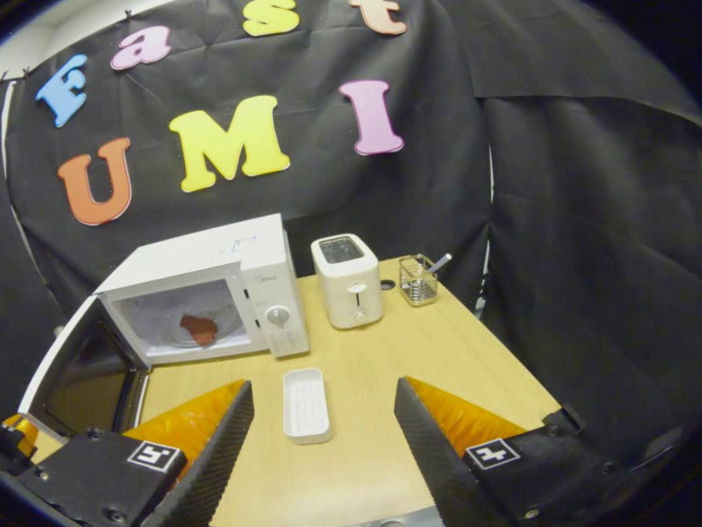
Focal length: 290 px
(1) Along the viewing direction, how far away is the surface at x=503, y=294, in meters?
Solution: approx. 1.055 m
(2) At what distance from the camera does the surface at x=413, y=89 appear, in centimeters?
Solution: approx. 80.2 cm
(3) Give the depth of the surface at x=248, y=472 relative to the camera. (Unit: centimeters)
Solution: approx. 30.7 cm
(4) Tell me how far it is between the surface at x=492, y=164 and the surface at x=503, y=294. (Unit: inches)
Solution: approx. 22.9 in
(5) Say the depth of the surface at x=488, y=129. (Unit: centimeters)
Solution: approx. 83.5 cm
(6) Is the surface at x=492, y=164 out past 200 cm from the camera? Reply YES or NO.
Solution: NO
